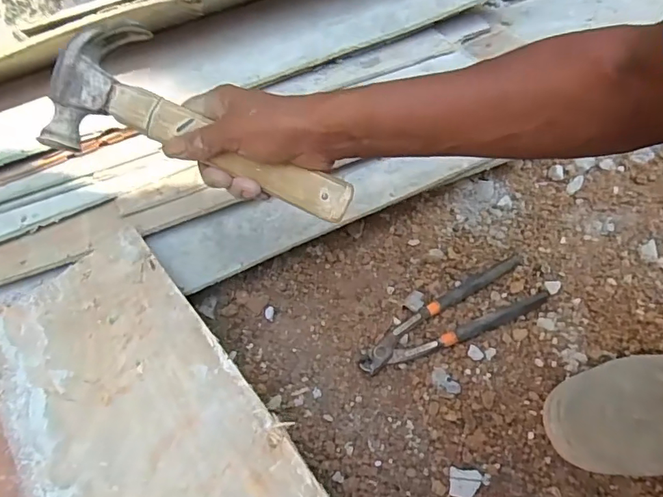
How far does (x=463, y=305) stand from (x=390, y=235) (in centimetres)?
12.6

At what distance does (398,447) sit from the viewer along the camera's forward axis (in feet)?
1.59

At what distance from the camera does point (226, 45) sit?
0.68m

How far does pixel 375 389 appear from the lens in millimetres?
516

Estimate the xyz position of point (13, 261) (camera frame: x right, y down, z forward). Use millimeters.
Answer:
(-348, 15, 532)

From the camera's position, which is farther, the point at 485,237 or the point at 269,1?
the point at 269,1

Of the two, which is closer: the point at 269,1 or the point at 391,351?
the point at 391,351

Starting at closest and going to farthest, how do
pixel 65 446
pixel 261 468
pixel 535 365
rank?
pixel 261 468
pixel 65 446
pixel 535 365

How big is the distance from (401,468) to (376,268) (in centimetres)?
22.2

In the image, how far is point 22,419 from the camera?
16.73 inches

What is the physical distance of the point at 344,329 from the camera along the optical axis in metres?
0.56

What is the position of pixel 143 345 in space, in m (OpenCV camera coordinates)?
(-0.173, 0.090, 0.449)

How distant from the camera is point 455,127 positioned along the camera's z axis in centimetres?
36.3

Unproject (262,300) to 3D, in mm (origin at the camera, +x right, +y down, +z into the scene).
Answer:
(-80, 60, 565)

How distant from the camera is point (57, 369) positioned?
448 millimetres

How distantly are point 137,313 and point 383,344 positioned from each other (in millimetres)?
253

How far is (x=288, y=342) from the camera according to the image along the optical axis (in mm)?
550

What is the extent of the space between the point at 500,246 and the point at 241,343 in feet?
1.08

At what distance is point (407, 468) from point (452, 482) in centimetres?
4.3

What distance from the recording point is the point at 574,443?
44.1 centimetres

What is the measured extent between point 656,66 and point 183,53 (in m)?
0.57

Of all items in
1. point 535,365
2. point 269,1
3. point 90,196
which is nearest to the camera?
point 535,365

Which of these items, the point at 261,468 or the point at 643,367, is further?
the point at 643,367
